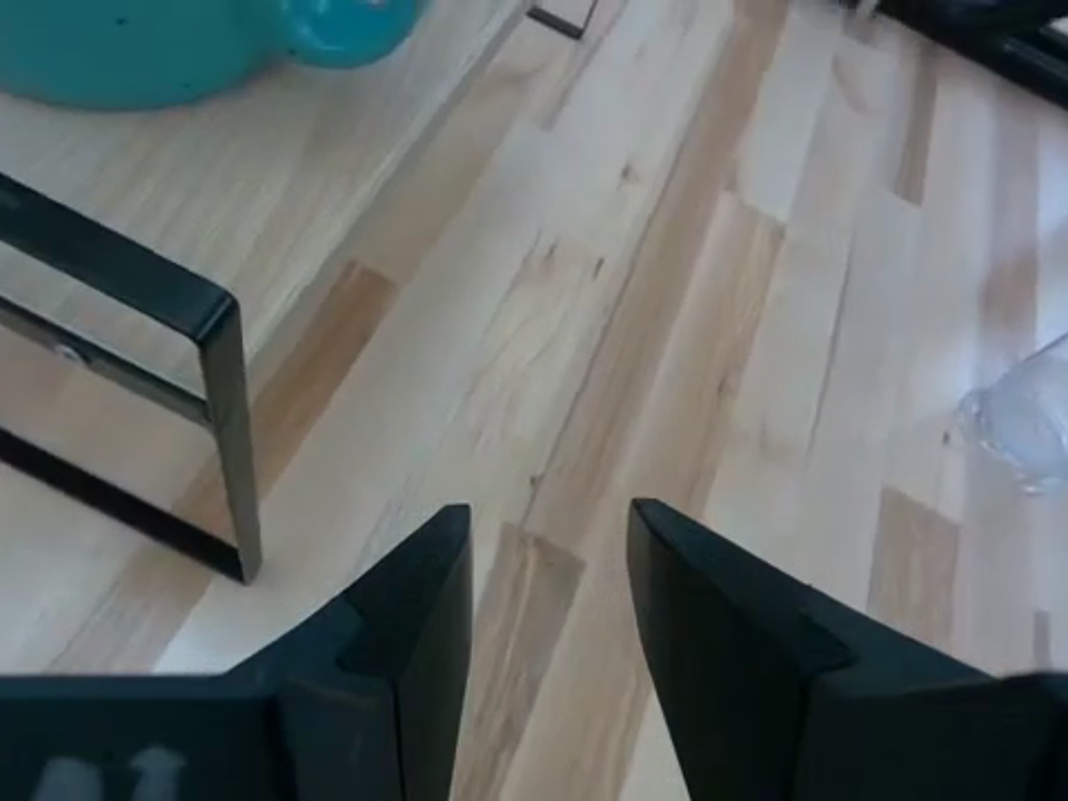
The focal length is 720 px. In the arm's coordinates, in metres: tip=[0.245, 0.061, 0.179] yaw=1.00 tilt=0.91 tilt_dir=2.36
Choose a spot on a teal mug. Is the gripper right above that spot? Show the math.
Teal mug: at (101, 54)
Spot straight below the gripper: (380, 711)
Error right in the image ≈ -0.094 m
Error up in the image ≈ 0.109 m
Image right, in the arm's axes = (cos(yaw), sin(yaw)) = (cos(1.00), sin(1.00)) = (0.540, 0.841)
Image up, in the arm's axes = (-sin(yaw), cos(yaw)) = (-0.841, 0.540)
Move = error right × image right + error up × image up = -0.094 × (0.540, 0.841) + 0.109 × (-0.841, 0.540) = (-0.142, -0.020) m
Goal = tip + move = (0.245, 0.061) + (-0.142, -0.020) = (0.103, 0.041) m
Distance to move = √((-0.142)² + (-0.020)²) = 0.143 m
Lined up (within 0.02 m)? 0.143 ≥ 0.02, so no
